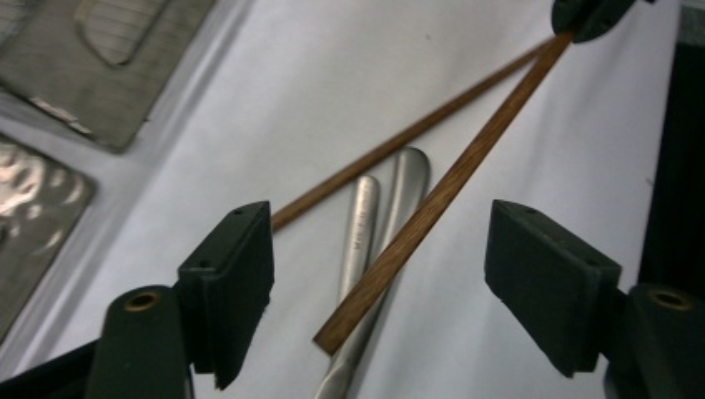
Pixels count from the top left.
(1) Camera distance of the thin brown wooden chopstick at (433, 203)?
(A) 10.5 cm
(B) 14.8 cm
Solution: (A) 10.5 cm
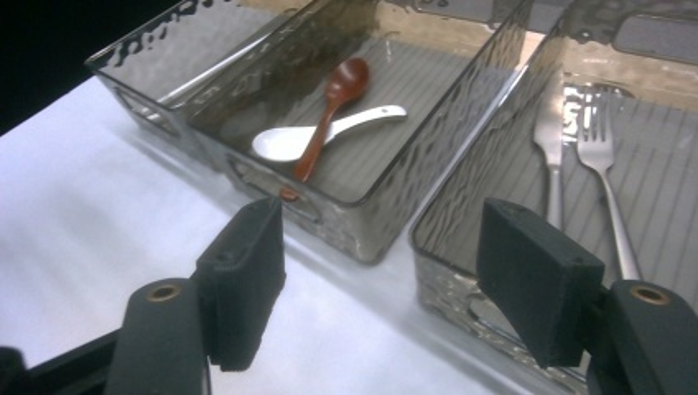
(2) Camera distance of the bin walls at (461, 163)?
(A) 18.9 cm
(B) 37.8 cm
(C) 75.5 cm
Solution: (A) 18.9 cm
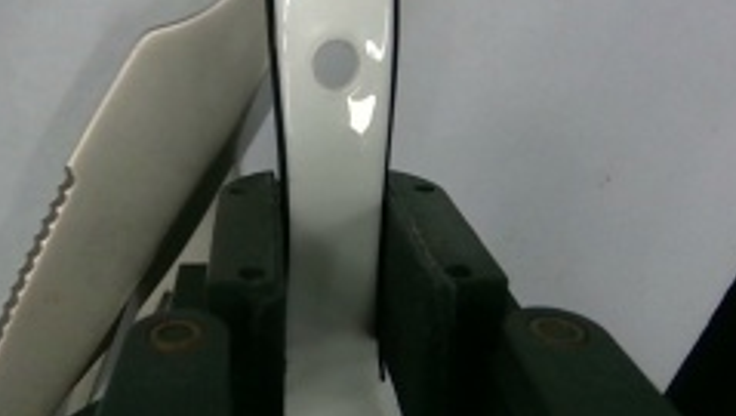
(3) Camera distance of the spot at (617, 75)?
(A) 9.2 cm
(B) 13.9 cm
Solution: (B) 13.9 cm
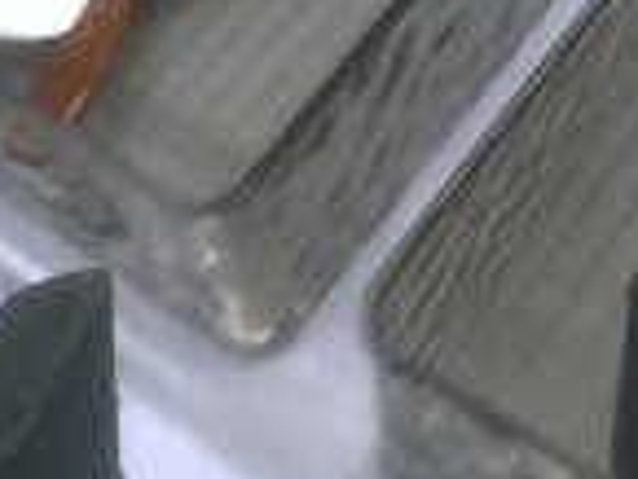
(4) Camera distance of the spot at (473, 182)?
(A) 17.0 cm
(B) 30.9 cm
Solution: (A) 17.0 cm
